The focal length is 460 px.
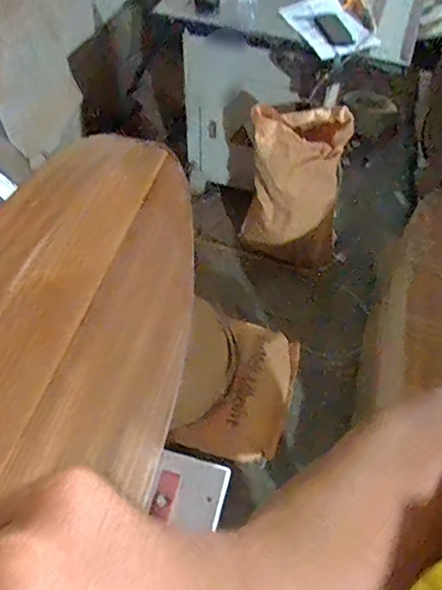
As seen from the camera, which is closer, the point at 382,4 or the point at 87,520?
the point at 87,520

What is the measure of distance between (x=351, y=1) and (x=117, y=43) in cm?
98.4

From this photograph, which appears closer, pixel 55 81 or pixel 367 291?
pixel 55 81

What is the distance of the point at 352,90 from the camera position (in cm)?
167.6

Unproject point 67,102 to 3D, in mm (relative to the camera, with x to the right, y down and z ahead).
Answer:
(-555, -694, 1676)

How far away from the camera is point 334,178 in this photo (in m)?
1.623

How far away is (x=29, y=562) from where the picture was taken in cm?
11.5

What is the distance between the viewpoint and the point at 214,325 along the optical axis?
1340mm

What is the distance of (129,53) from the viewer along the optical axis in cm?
204.5

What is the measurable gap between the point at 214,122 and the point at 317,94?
0.458 metres

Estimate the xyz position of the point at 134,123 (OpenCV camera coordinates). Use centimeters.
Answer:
(-42.1, -83.4, 226.1)

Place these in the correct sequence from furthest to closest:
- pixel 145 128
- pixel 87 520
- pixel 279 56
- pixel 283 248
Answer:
1. pixel 145 128
2. pixel 283 248
3. pixel 279 56
4. pixel 87 520

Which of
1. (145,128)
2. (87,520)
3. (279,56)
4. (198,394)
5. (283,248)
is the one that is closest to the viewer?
(87,520)

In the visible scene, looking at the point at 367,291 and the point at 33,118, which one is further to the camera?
the point at 367,291

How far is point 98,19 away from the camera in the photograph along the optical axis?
70.72 inches

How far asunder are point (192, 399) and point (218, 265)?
83.5 cm

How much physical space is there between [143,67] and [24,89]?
708 millimetres

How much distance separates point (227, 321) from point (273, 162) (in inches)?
21.78

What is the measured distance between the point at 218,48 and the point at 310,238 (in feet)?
2.482

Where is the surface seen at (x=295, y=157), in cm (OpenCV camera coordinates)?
(23.9, -44.2, 149.5)

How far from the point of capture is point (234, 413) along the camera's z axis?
4.523 feet

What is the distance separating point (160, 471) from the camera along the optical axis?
69.3 centimetres

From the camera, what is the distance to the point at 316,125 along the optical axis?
158.8 centimetres
